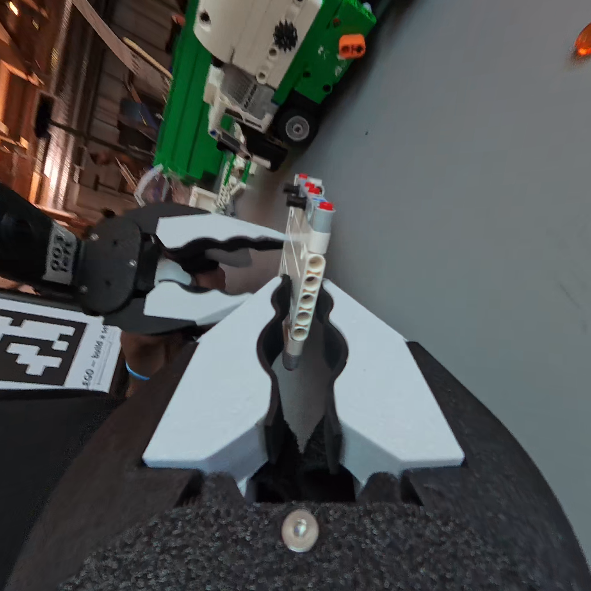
Question: What is the depth value of the point at 110,382? Round it.
Answer: ~0.58 meters

Question: What is the depth value of the point at 68,473? Round it.
Answer: ~0.06 meters

Question: What is the depth value of the point at 274,135? Round it.
Answer: ~0.27 meters

Question: What is the depth value of the point at 435,472? Round it.
Answer: ~0.06 meters

Question: What is the depth value of the point at 394,72? Round it.
Answer: ~0.18 meters

